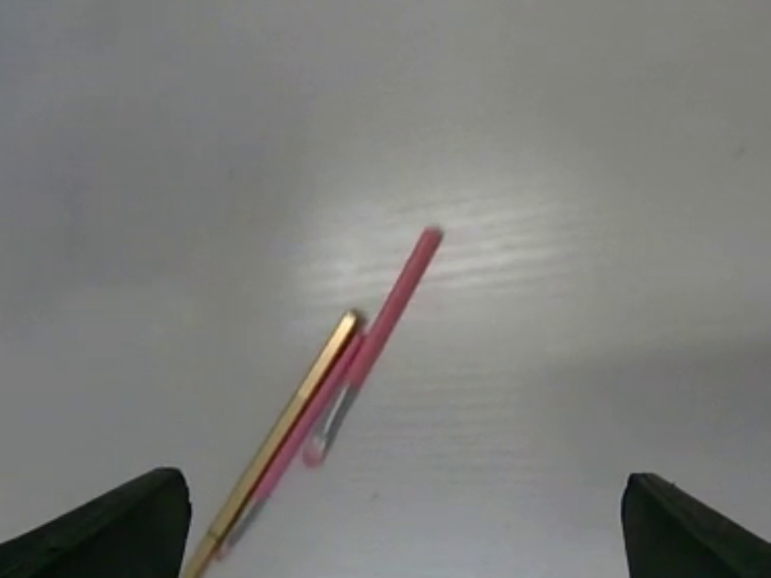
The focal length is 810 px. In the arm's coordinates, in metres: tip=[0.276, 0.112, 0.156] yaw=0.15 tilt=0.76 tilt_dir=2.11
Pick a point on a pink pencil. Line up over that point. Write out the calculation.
Pink pencil: pixel (325, 430)
Where the gripper would land: (560, 371)
Error right in the image ~ -0.090 m
Error up in the image ~ -0.028 m
Image right, in the arm's axes = (cos(yaw), sin(yaw)) = (cos(0.15), sin(0.15)) = (0.989, 0.149)
Image up, in the arm's axes = (-sin(yaw), cos(yaw)) = (-0.149, 0.989)
Move = error right * image right + error up * image up = -0.090 * (0.989, 0.149) + (-0.028) * (-0.149, 0.989) = (-0.085, -0.041) m
New position = tip + move = (0.276, 0.112) + (-0.085, -0.041) = (0.191, 0.071) m
Length of the move = sqrt((-0.085)**2 + (-0.041)**2) = 0.094 m
Lined up already (within 0.02 m)? 0.094 >= 0.02, so no
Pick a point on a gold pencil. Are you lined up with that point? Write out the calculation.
Gold pencil: pixel (348, 323)
Where the gripper would land: (560, 371)
Error right in the image ~ -0.079 m
Error up in the image ~ 0.015 m
Image right, in the arm's axes = (cos(yaw), sin(yaw)) = (cos(0.15), sin(0.15)) = (0.989, 0.149)
Image up, in the arm's axes = (-sin(yaw), cos(yaw)) = (-0.149, 0.989)
Move = error right * image right + error up * image up = -0.079 * (0.989, 0.149) + 0.015 * (-0.149, 0.989) = (-0.080, 0.003) m
New position = tip + move = (0.276, 0.112) + (-0.080, 0.003) = (0.196, 0.115) m
Length of the move = sqrt((-0.080)**2 + 0.003**2) = 0.080 m
Lined up (within 0.02 m)? 0.080 >= 0.02, so no
